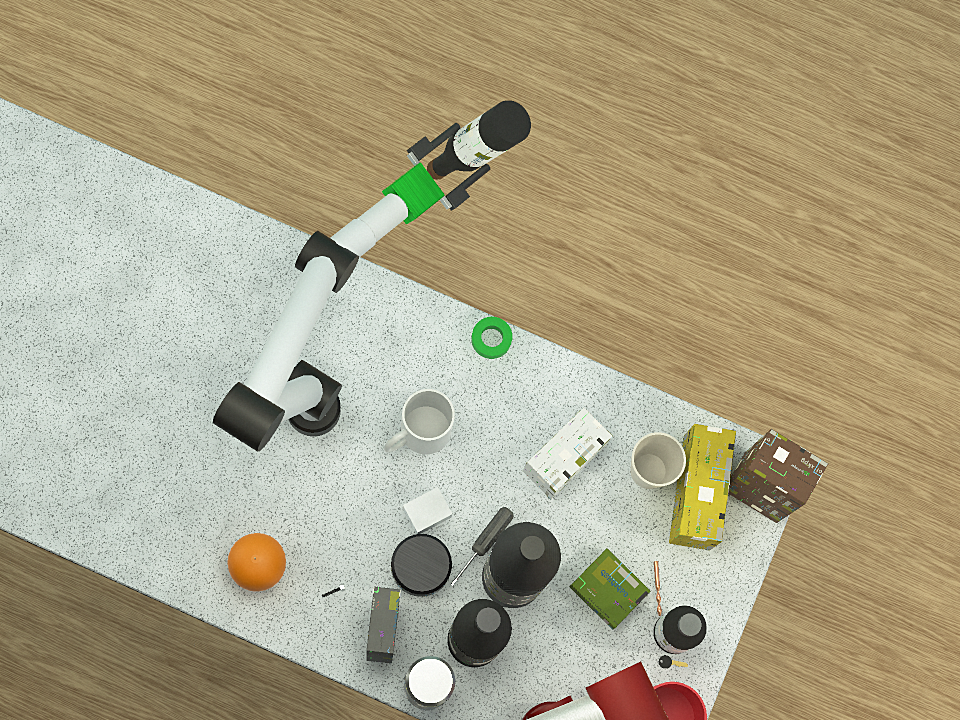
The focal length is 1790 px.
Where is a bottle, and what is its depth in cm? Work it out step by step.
Location: (479, 633)
Endpoints: (455, 619), (503, 647)
Apparent span = √((503 - 455)² + (647 - 619)²) = 56 px
Actual span ≈ 7.2 cm
Depth = focal length · actual span / apparent span = 1790 · 7.2 / 56 = 230.1 cm
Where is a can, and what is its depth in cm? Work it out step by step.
Location: (421, 565)
Endpoints: (421, 534), (421, 596)
Apparent span = 596 - 534 = 62 px
Actual span ≈ 8.6 cm
Depth = focal length · actual span / apparent span = 1790 · 8.6 / 62 = 248.3 cm
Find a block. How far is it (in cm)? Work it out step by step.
Location: (427, 511)
Endpoints: (409, 520), (445, 501)
Apparent span = √((445 - 409)² + (520 - 501)²) = 41 px
Actual span ≈ 5.8 cm
Depth = focal length · actual span / apparent span = 1790 · 5.8 / 41 = 253.2 cm
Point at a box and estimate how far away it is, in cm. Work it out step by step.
Location: (567, 453)
Endpoints: (536, 483), (598, 421)
Apparent span = √((598 - 536)² + (483 - 421)²) = 88 px
Actual span ≈ 12.4 cm
Depth = focal length · actual span / apparent span = 1790 · 12.4 / 88 = 252.2 cm
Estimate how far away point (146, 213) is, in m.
2.622
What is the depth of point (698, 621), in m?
2.400
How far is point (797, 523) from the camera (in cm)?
329.5
